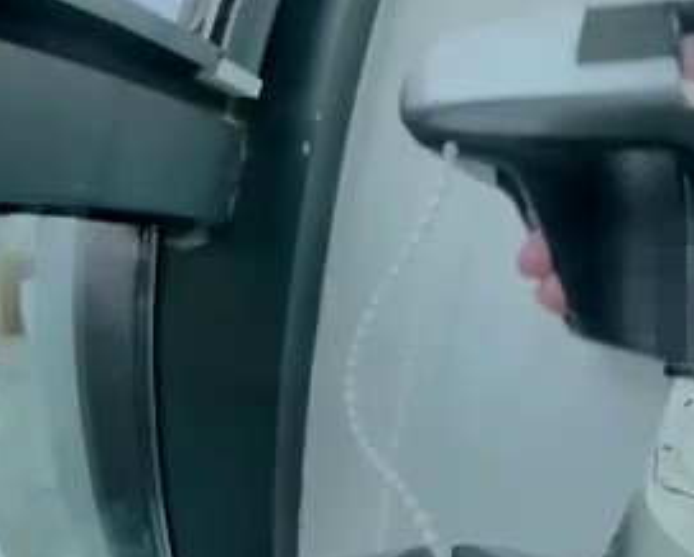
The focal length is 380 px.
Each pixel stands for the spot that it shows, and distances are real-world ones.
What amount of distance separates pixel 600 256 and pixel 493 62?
7.4 centimetres

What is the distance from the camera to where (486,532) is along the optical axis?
8.30 inches

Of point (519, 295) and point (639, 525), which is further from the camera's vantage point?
point (639, 525)

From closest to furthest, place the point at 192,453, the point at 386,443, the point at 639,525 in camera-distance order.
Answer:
the point at 386,443 < the point at 192,453 < the point at 639,525

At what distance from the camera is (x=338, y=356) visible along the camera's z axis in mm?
262

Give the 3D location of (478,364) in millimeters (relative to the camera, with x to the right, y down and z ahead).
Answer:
(78, 50, 217)

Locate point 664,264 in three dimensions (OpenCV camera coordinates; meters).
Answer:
(0.108, -0.010, 0.106)

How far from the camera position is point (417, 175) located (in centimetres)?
23.7

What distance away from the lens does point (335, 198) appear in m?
0.259

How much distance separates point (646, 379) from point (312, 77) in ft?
0.865

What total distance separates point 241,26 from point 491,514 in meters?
0.335

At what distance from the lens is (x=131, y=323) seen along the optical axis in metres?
0.316

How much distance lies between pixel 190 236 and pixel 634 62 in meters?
0.255

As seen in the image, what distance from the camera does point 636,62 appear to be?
8.3 centimetres

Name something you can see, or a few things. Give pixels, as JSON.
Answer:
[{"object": "chain", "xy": [355, 374]}]

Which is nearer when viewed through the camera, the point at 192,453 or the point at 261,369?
the point at 261,369

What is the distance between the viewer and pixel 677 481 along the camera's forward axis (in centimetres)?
95.9

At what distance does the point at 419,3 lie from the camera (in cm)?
23.8
